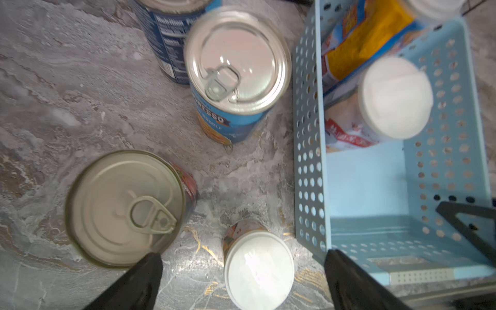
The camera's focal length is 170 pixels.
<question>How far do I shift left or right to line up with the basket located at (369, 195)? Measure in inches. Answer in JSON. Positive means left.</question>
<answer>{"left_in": -8}</answer>
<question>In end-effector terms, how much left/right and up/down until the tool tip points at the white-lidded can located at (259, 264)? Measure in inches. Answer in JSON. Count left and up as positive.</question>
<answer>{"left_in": -1, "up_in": -2}</answer>
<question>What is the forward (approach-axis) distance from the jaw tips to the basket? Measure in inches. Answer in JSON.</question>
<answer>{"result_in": 6}</answer>
